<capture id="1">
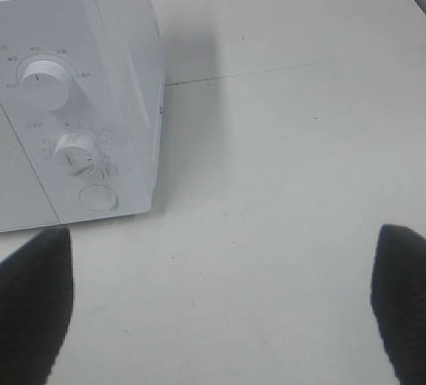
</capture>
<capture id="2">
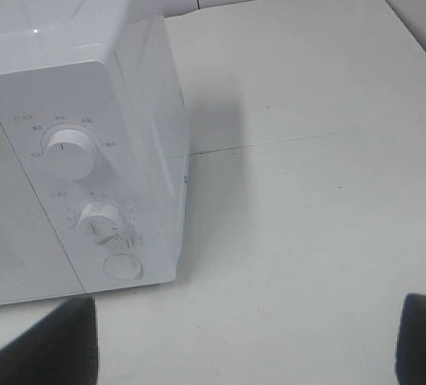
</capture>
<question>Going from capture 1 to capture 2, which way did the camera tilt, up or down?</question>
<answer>Up</answer>
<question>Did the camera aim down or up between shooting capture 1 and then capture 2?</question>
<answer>Up</answer>
